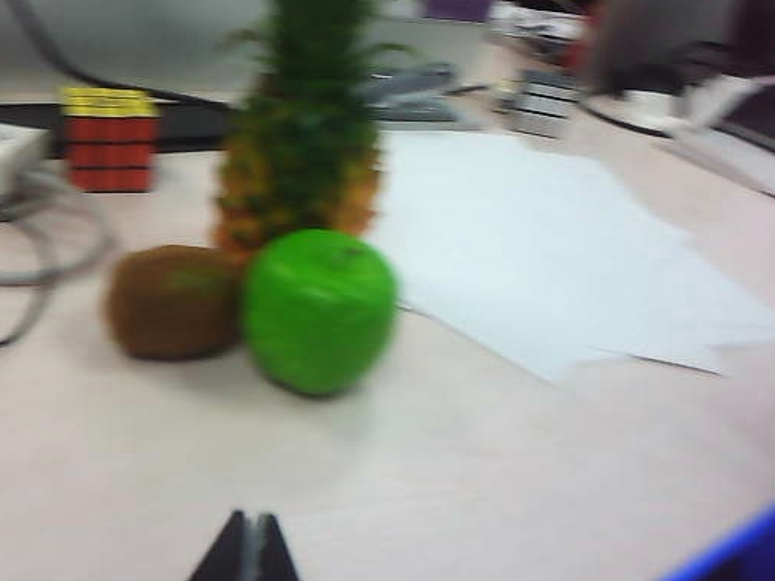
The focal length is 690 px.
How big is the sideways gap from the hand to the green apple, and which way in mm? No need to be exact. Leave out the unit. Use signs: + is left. -6
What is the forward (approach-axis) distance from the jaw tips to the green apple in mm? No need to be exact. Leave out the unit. 201
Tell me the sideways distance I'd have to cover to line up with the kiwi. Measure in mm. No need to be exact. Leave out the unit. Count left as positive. +63
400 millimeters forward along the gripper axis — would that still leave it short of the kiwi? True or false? False.
